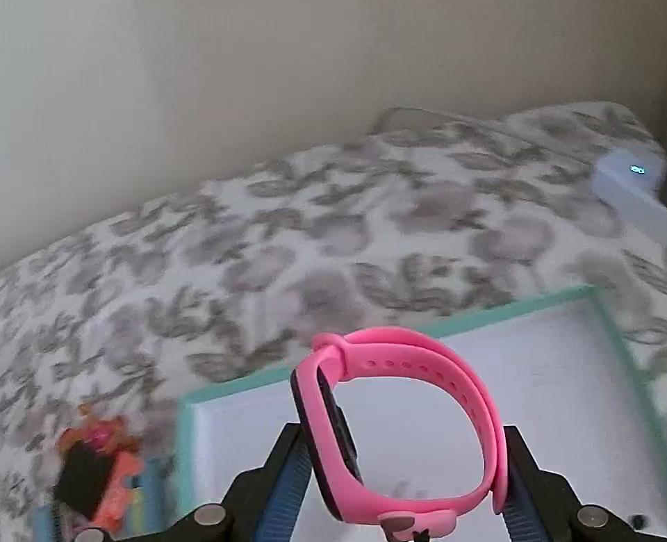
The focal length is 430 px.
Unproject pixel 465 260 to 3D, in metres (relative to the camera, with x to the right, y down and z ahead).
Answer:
(0.098, -0.009, 0.309)

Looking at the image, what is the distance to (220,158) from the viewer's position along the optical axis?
50.1 cm

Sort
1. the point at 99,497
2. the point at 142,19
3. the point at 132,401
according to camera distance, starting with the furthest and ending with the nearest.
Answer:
the point at 142,19 > the point at 132,401 > the point at 99,497

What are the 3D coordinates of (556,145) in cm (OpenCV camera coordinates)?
(20.8, -12.7, 36.0)

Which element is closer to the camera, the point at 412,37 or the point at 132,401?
the point at 132,401

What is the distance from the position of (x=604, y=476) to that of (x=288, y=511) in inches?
7.86

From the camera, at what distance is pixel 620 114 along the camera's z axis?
1.200 feet

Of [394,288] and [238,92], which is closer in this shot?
[394,288]

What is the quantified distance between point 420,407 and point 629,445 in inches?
5.27

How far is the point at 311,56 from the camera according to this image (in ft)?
1.352

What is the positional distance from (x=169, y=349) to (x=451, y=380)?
0.299m

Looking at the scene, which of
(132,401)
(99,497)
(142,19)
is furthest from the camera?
(142,19)

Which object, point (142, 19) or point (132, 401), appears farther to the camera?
point (142, 19)

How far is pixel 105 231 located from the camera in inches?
20.22

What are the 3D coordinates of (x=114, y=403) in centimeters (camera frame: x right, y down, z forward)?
(-19.9, 11.0, 33.3)

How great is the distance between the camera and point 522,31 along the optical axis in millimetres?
371

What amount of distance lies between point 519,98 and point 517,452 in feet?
1.470

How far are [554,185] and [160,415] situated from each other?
0.380 meters

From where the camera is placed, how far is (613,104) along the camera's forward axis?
37.6cm

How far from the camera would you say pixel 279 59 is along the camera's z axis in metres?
0.415

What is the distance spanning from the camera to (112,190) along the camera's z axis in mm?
532

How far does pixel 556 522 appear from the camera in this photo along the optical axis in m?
0.064

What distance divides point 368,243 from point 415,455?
0.176 meters
